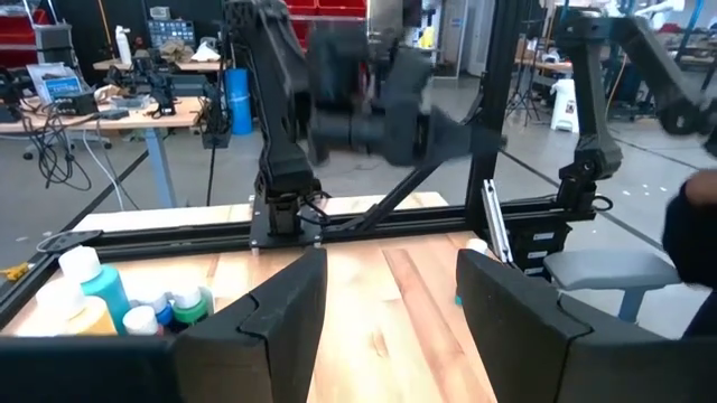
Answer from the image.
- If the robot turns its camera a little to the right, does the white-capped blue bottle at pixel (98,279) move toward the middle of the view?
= no
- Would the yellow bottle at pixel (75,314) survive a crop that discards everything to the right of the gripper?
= yes
